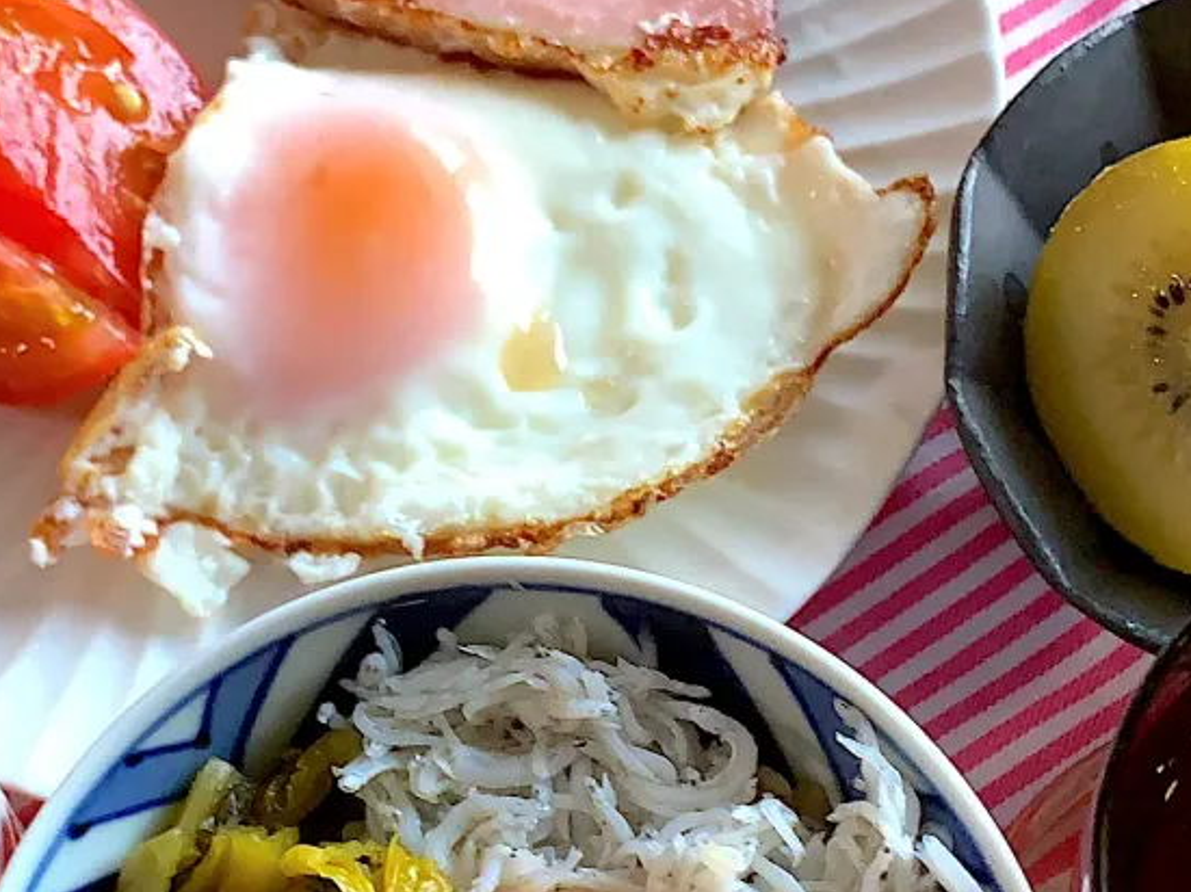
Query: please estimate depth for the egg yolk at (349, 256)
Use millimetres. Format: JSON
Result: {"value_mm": 394}
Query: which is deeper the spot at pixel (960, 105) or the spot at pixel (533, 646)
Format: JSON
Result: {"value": "spot at pixel (960, 105)"}
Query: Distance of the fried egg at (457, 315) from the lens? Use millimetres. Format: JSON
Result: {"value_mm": 393}
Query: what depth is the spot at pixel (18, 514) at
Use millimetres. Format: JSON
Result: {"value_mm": 385}
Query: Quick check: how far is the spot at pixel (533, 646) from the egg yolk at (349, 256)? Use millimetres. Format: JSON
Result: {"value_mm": 75}
